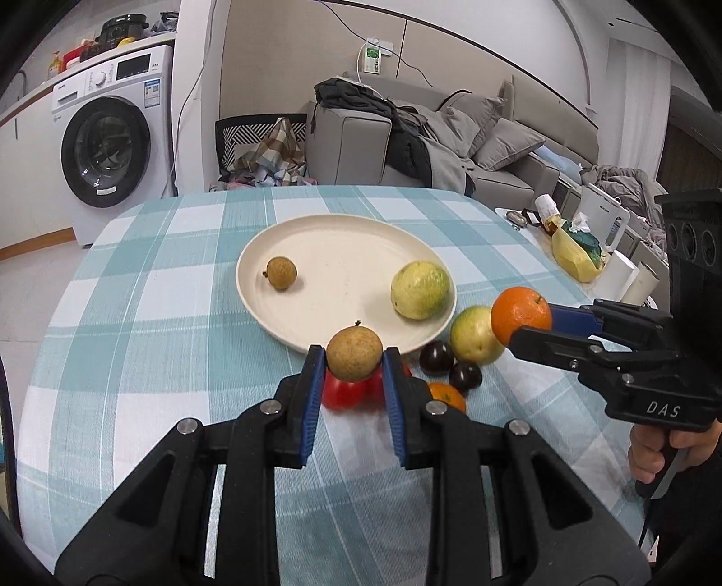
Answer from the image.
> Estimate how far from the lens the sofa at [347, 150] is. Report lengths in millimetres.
approximately 883 millimetres
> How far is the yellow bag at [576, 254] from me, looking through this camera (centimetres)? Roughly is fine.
approximately 51 centimetres
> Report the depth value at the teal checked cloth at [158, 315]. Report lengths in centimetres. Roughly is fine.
approximately 20 centimetres
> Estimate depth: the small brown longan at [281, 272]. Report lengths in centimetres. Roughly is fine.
approximately 23 centimetres
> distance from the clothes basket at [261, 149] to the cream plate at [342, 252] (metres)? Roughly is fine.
approximately 1.28 metres
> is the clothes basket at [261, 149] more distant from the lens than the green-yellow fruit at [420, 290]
yes
